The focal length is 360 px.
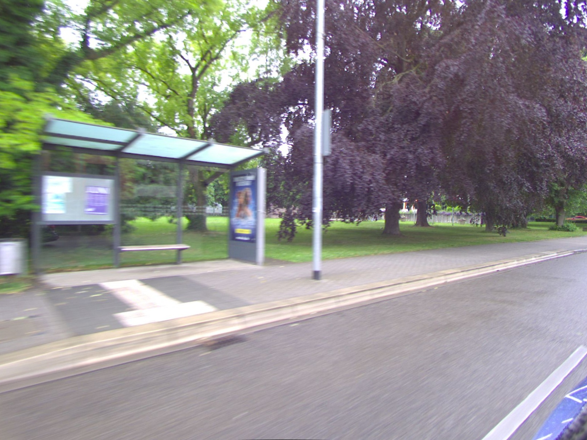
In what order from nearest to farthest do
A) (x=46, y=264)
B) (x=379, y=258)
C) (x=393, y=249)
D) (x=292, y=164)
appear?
1. (x=46, y=264)
2. (x=379, y=258)
3. (x=393, y=249)
4. (x=292, y=164)

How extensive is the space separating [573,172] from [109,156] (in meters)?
21.1

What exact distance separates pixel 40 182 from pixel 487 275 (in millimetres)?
10714

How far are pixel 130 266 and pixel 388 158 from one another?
8.83 m

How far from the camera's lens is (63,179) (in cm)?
739

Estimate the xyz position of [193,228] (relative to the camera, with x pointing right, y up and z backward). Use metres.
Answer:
(-5.34, -0.47, -19.35)

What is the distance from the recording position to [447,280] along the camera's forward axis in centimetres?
880

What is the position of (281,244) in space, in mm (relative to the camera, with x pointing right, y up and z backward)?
(-468, -948, -14758)

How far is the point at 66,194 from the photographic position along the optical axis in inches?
293

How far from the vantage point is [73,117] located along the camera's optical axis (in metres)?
7.15

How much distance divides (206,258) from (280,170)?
577 cm

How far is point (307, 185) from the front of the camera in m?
15.3

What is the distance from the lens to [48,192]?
7.22m

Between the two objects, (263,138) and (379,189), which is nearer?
(379,189)

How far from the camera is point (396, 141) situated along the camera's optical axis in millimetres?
13304

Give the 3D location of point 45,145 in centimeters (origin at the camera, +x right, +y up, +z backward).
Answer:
(-497, 145, -717)

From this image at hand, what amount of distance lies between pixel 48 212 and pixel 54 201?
0.24 meters

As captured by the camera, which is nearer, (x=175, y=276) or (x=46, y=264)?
(x=175, y=276)

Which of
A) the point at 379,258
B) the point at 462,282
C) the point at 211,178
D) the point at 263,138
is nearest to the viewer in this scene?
the point at 462,282

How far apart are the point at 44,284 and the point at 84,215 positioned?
6.07ft

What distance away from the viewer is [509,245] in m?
17.1

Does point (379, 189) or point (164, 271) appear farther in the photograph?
point (379, 189)

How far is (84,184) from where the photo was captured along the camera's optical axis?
7.64 metres
